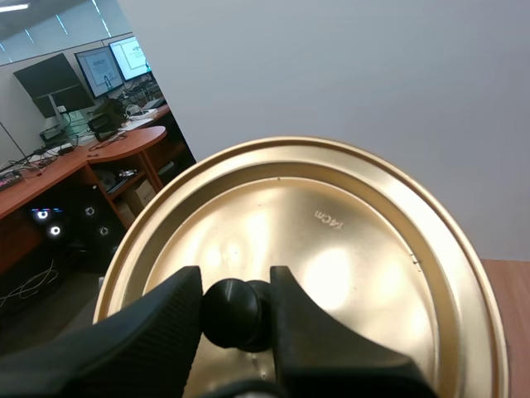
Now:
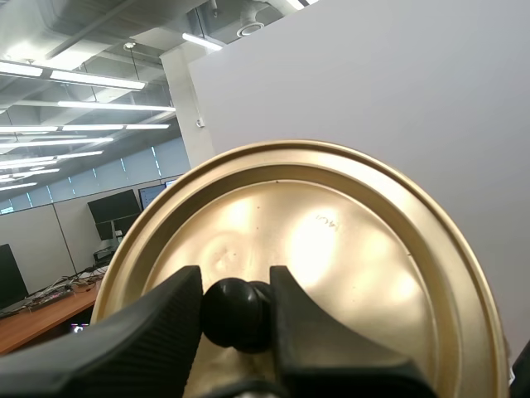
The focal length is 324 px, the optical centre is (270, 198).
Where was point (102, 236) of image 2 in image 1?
[44, 113]
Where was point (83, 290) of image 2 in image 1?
[34, 175]
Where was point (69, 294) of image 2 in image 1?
[19, 180]
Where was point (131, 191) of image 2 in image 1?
[61, 55]
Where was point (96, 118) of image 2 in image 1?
out of view
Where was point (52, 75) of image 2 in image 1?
out of view
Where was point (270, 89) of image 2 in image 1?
out of view
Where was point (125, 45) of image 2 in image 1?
out of view
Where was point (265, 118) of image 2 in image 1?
out of view
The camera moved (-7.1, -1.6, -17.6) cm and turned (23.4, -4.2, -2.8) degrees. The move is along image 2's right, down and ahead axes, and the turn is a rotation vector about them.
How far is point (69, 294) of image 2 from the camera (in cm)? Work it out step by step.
Same point in image 1: (19, 180)
Lens distortion: small
Without the rotation = (19, 180) rotated by (-23.4, 4.2, 2.8) degrees = (41, 302)
Disparity in x = 41 − 69 = -28 px
Pixels from centre = 41 − 270 = -229 px
Depth = (focal length × move right − pixels from centre × move ahead) ÷ disparity = (324 × (-7.1) − (-229) × (-17.6)) ÷ (-28) = (-2300.4 − 4030.4) ÷ (-28) = -6330.8 ÷ (-28) = 226.1 cm
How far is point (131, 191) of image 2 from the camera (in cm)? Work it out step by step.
Same point in image 1: (61, 55)
Lens distortion: small
Without the rotation = (61, 55) rotated by (-23.4, 4.2, 2.8) degrees = (113, 190)
Disparity in x = 113 − 131 = -18 px
Pixels from centre = 113 − 270 = -157 px
Depth = (focal length × move right − pixels from centre × move ahead) ÷ disparity = (324 × (-7.1) − (-157) × (-17.6)) ÷ (-18) = (-2300.4 − 2763.2) ÷ (-18) = -5063.6 ÷ (-18) = 281.3 cm
